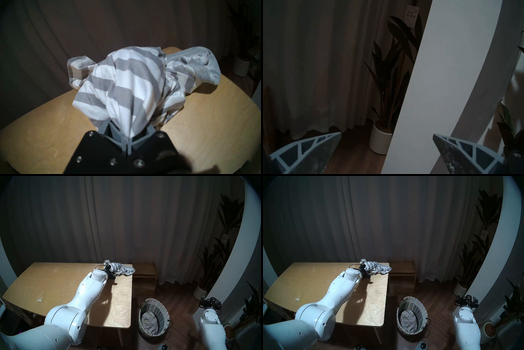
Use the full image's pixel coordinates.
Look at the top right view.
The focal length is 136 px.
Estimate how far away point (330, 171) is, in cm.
83.3
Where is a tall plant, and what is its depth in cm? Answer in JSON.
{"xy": [406, 40], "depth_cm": 80.1}
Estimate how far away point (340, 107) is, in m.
1.114
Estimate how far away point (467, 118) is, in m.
0.398
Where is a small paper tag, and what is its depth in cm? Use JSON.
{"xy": [411, 15], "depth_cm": 80.7}
